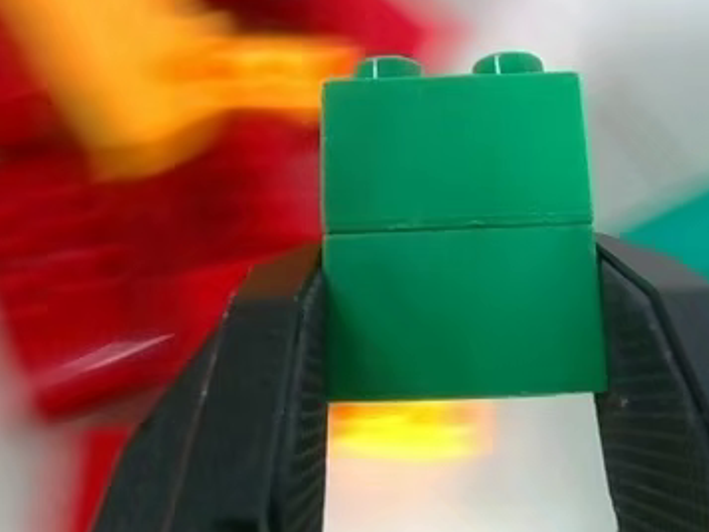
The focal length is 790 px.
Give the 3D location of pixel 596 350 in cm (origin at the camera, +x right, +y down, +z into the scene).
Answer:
(2.7, 0.9, 8.5)

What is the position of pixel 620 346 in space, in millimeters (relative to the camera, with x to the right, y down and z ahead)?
(28, 8, 80)

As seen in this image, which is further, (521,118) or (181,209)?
(181,209)

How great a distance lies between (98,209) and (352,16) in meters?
0.078

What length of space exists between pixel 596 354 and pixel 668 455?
19mm

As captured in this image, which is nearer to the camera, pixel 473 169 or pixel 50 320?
pixel 473 169

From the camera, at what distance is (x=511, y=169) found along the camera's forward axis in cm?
8.8

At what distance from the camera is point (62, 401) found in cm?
16.8

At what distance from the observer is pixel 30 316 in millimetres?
168

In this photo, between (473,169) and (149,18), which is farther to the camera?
(149,18)

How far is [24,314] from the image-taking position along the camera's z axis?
0.553 feet

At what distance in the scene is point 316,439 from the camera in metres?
0.077

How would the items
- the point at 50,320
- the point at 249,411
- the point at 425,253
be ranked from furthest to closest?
the point at 50,320
the point at 425,253
the point at 249,411

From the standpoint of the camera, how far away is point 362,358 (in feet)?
0.286

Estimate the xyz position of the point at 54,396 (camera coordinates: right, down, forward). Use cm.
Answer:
(-6.1, 2.6, 16.7)

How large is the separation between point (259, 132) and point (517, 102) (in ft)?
0.330

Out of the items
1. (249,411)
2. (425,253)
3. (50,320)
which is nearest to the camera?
(249,411)

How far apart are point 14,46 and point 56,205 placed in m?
0.036

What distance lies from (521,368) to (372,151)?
2.9 cm

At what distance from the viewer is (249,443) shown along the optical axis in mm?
63

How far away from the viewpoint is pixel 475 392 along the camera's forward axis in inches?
3.39

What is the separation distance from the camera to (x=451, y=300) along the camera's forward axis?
0.087 meters

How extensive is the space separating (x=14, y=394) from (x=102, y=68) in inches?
2.81
